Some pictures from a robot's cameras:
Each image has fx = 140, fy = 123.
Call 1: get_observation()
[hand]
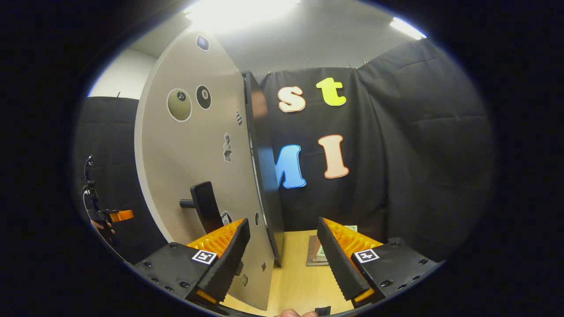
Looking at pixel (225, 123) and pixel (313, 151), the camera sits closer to pixel (225, 123).
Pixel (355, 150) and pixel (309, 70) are 79.1 centimetres apart.
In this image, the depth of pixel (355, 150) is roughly 84.5 centimetres.
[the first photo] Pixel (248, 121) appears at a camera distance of 39.6 centimetres.
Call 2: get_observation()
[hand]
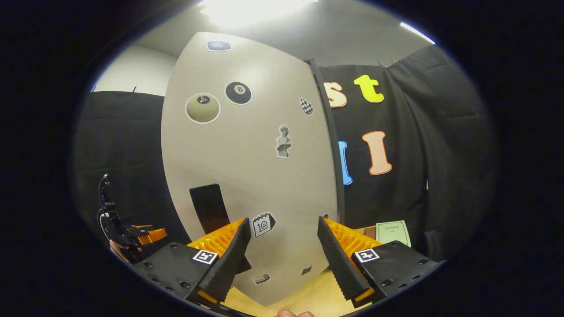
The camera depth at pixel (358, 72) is 76.6 centimetres.
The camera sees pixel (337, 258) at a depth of 7.4 centimetres.
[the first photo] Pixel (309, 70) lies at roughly 88.4 centimetres from the camera.
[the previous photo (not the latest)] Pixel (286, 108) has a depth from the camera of 88.3 centimetres.
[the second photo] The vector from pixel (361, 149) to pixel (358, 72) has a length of 70.8 centimetres.
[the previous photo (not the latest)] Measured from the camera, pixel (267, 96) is 88.2 centimetres away.
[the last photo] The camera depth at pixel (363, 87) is 76.7 centimetres.
